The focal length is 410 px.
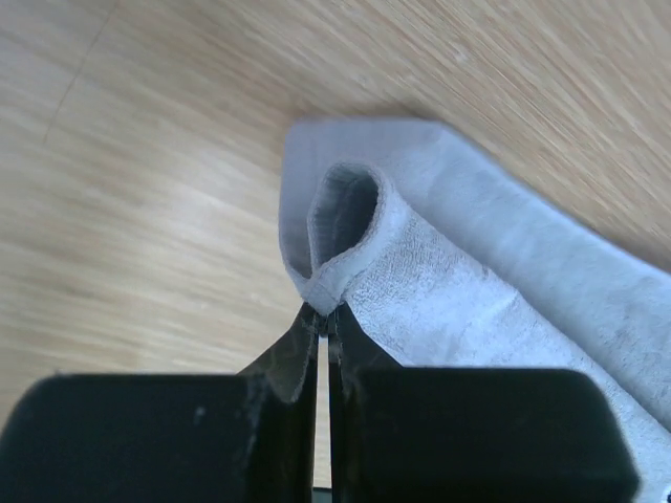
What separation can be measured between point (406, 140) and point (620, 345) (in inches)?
11.11

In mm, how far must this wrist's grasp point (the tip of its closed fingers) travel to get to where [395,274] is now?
94

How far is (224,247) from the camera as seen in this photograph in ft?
0.825

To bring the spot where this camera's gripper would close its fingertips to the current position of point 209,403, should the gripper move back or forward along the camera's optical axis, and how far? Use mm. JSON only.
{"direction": "back", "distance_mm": 117}

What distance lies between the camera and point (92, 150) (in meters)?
0.204

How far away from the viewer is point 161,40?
0.619 ft

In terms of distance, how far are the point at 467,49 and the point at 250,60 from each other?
120 millimetres

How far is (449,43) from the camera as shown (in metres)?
0.224

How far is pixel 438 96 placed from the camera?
0.238 metres

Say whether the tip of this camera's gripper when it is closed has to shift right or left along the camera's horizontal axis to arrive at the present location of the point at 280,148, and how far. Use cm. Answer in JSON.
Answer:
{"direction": "left", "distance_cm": 2.8}

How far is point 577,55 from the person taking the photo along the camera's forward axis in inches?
9.77

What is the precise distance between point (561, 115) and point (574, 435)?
0.289 meters

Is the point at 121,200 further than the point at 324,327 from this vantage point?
Yes

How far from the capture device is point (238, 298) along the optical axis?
272 mm

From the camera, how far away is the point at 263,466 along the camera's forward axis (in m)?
0.036

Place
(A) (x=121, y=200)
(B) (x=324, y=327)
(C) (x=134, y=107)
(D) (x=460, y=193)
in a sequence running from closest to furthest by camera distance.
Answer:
(B) (x=324, y=327) < (C) (x=134, y=107) < (A) (x=121, y=200) < (D) (x=460, y=193)

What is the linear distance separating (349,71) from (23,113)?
0.519 ft

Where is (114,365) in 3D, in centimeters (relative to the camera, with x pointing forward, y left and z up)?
(27.3, 14.8, -7.5)

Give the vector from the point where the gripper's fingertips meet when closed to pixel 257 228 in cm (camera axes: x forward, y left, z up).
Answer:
(10.1, 4.5, 3.3)

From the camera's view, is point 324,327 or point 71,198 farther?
point 71,198

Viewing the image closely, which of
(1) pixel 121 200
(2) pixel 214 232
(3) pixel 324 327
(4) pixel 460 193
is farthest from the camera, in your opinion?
(4) pixel 460 193

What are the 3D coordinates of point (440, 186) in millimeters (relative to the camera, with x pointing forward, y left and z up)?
(269, -68, 44)

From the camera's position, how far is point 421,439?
0.031m

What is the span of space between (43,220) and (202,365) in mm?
138

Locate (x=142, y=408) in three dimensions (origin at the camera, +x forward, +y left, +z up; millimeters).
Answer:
(32, 15, -12)

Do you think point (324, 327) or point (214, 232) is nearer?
point (324, 327)

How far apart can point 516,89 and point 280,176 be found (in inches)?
6.02
